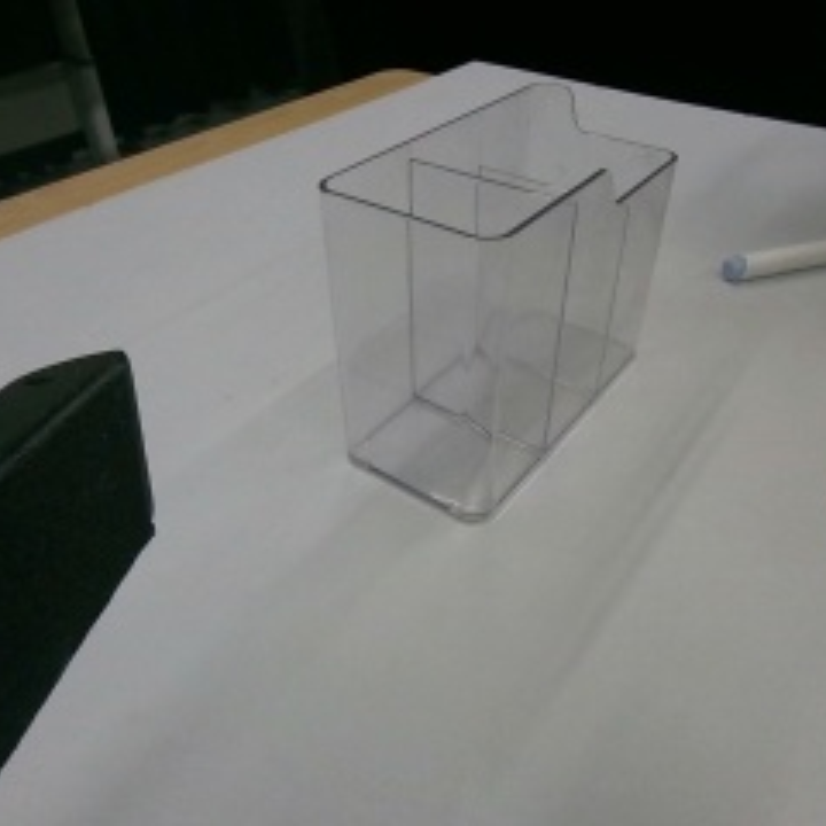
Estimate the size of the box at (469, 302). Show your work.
Real size: about 15.5 cm
Edges: (427, 498), (516, 87)
Apparent size = sqrt((516 - 427)^2 + (498 - 87)^2) = 421 px
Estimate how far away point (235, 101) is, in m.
2.581
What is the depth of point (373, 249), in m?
0.208
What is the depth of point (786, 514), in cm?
25.1
